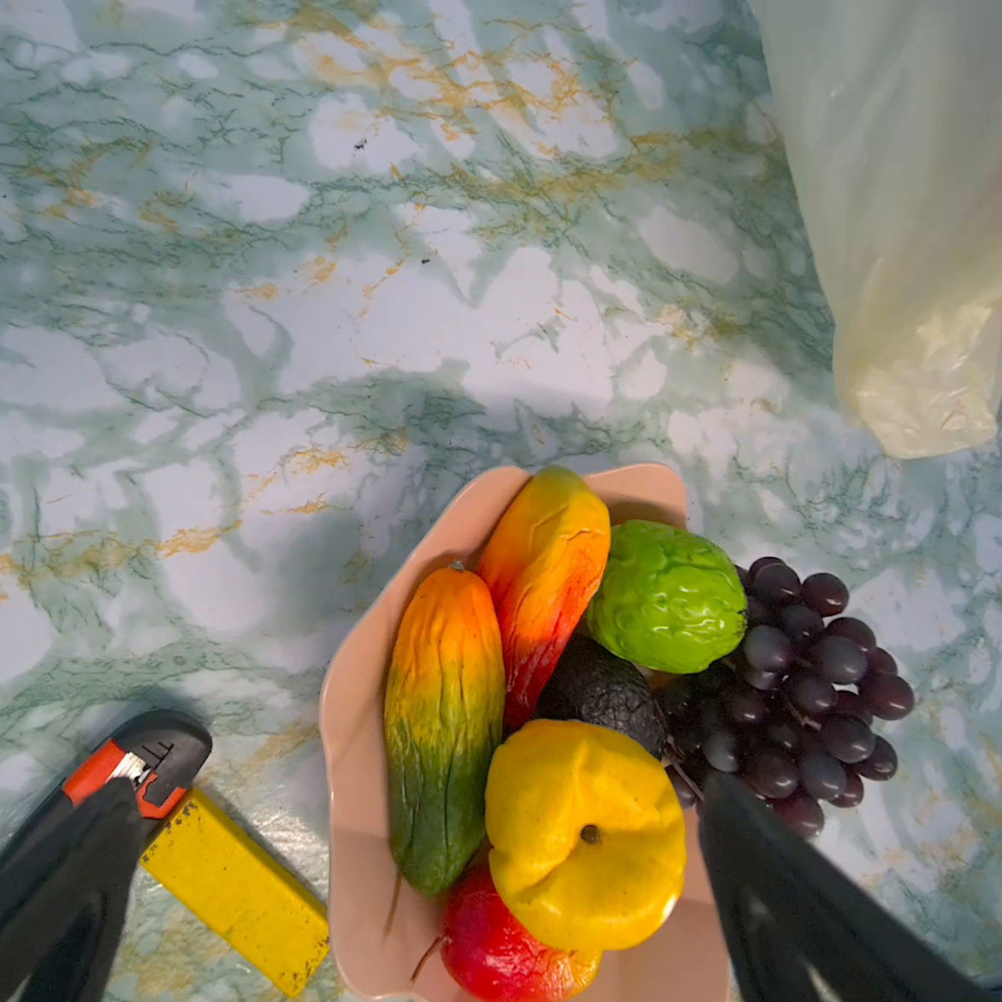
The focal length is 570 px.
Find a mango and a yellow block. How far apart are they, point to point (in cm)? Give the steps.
Mango: pixel (544, 558), depth ≈ 23.4 cm
Yellow block: pixel (241, 892), depth ≈ 24.4 cm
Gap in the image plane ≈ 18.5 cm
Depth gap = 24.4 - 23.4 = 1.0 cm
Total distance = sqrt(gap in the image plane^2 + depth gap^2) = sqrt(18.5^2 + 1.0^2) = 18.5 cm
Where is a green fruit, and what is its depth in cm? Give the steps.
Location: (669, 604)
Edge pixels: (650, 666), (692, 534)
Apparent size = sqrt((692 - 650)^2 + (666 - 534)^2) = 139 px
Physical size ≈ 5.7 cm
Distance = focal length * physical size / apparent size = 570 * 5.7 / 139 = 23.4 cm
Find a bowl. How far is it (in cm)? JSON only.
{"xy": [664, 981], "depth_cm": 27.0}
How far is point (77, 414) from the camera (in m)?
0.25
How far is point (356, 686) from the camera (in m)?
0.23
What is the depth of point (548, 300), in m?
0.34
